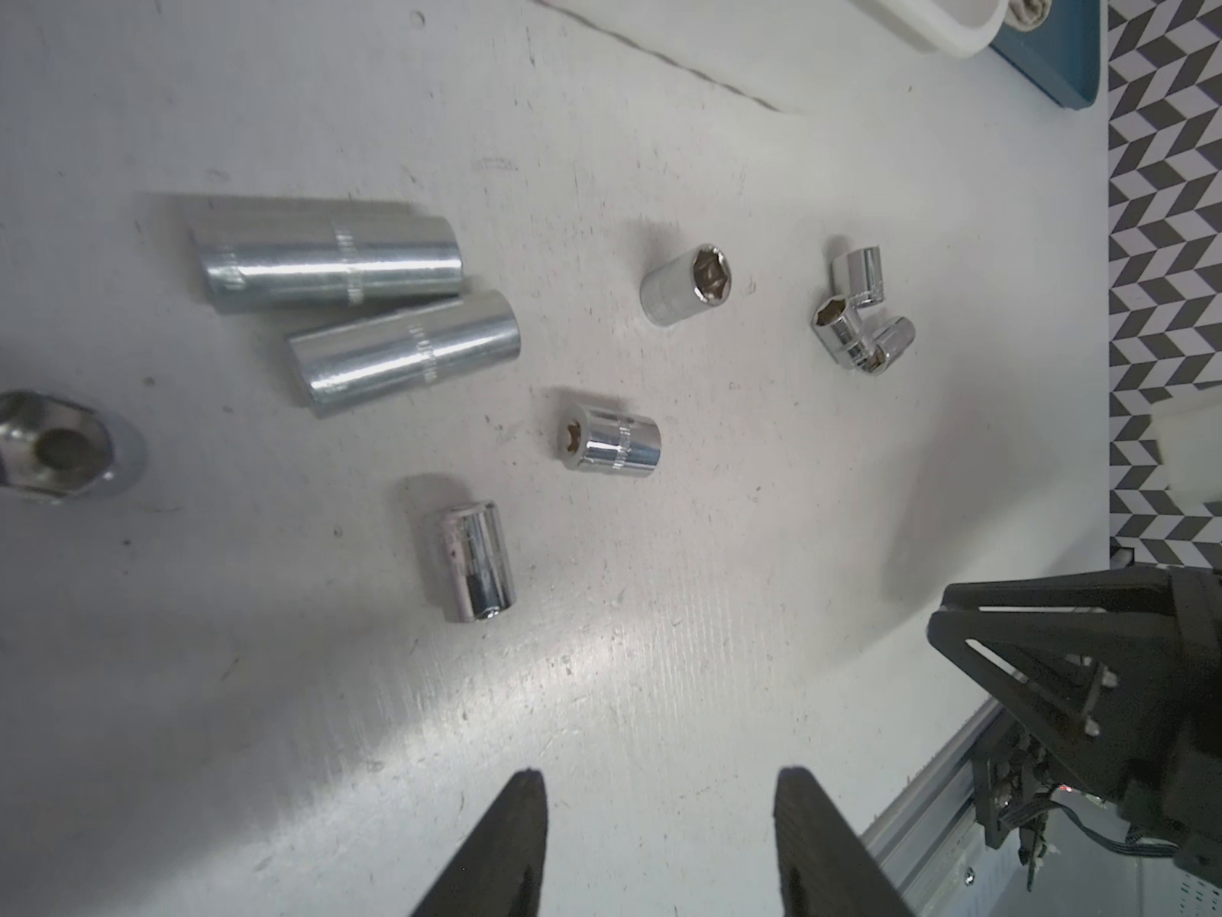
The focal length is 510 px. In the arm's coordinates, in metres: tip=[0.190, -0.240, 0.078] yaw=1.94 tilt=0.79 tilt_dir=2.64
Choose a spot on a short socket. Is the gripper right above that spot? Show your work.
Short socket: at (610, 441)
Where the gripper would land: (492, 677)
Error right in the picture ≈ 0.025 m
Error up in the picture ≈ 0.061 m
Picture right, in the arm's axes = (cos(yaw), sin(yaw)) = (cos(1.94), sin(1.94)) = (-0.361, 0.933)
Picture up, in the arm's axes = (-sin(yaw), cos(yaw)) = (-0.933, -0.361)
Move = error right · picture right + error up · picture up = 0.025 · (-0.361, 0.933) + 0.061 · (-0.933, -0.361) = (-0.066, 0.001) m
New position = tip + move = (0.190, -0.240) + (-0.066, 0.001) = (0.124, -0.239) m
Distance to move = √((-0.066)² + 0.001²) = 0.066 m
Lined up (within 0.02 m)? 0.066 ≥ 0.02, so no
